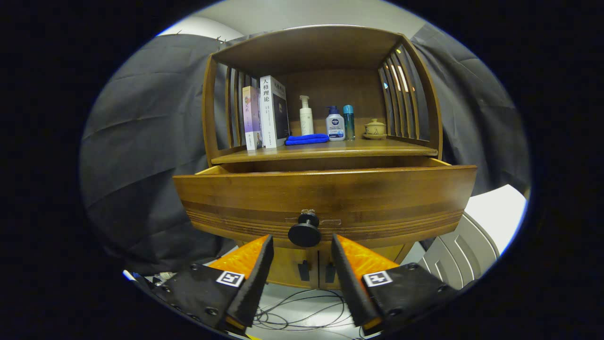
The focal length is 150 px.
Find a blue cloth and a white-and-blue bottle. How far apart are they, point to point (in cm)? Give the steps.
Blue cloth: pixel (311, 138), depth ≈ 46.5 cm
White-and-blue bottle: pixel (334, 122), depth ≈ 47.5 cm
Difference across the image ≈ 10.4 cm
Depth difference = 47.5 - 46.5 = 1.0 cm
Total distance = √(difference across the image² + depth difference²) = √(10.4² + 1.0²) = 10.4 cm
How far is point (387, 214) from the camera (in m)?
0.159
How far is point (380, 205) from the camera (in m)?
0.157
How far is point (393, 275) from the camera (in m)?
0.060
